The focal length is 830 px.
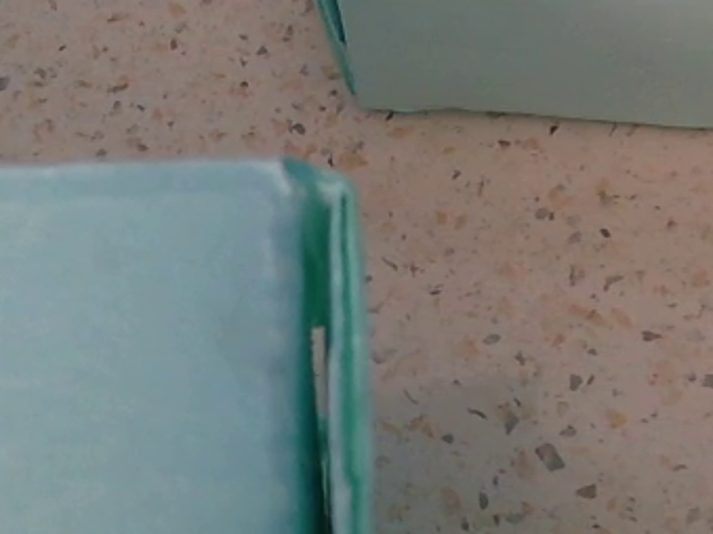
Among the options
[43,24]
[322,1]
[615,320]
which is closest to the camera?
[322,1]

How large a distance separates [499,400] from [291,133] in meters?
0.06

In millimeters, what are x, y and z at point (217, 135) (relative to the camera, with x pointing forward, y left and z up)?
(150, 25, 24)

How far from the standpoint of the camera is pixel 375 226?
14.3 centimetres

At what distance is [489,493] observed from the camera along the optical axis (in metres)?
0.13

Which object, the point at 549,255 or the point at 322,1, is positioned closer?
the point at 322,1

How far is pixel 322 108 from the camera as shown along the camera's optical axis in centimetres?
14.9

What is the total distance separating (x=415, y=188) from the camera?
14.4cm

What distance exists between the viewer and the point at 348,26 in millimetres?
118

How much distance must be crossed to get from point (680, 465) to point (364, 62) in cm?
8.0

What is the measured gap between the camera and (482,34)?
11.7cm

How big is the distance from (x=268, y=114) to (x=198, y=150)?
0.046ft

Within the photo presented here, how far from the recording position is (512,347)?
13.6 centimetres

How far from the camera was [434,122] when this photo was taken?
0.478 feet

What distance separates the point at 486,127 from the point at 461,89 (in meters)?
0.01

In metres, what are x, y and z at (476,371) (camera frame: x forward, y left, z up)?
(0.136, -0.020, -0.017)

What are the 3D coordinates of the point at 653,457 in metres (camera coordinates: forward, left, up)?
(0.130, -0.047, -0.030)

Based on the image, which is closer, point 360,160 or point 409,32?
point 409,32

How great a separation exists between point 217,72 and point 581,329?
7.9 cm

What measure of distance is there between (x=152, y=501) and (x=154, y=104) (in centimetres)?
11.0

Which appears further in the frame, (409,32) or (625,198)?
(625,198)

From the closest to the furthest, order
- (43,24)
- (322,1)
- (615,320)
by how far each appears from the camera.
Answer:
1. (322,1)
2. (615,320)
3. (43,24)

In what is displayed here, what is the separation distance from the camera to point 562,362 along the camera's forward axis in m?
0.14
